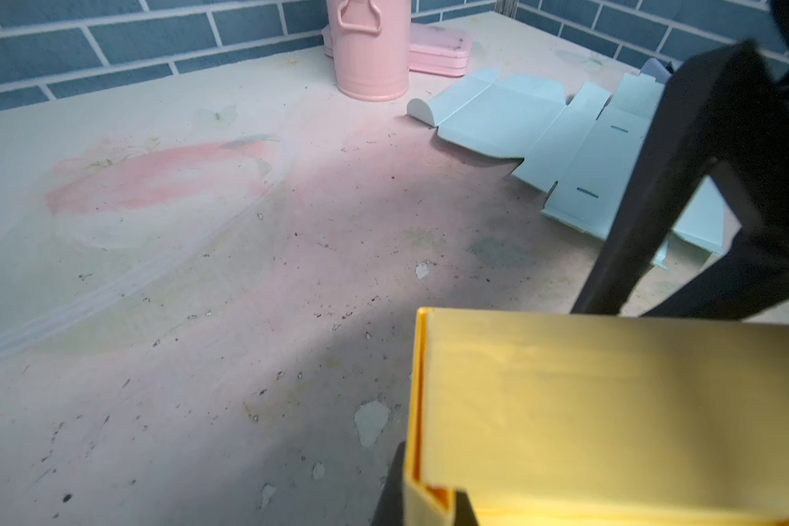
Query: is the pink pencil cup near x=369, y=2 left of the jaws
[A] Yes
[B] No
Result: [A] Yes
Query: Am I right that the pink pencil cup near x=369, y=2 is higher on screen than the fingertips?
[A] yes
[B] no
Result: [A] yes
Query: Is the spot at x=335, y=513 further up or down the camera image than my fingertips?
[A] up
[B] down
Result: [B] down
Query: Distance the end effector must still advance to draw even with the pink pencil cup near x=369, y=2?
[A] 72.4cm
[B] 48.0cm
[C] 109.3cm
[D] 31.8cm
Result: [D] 31.8cm
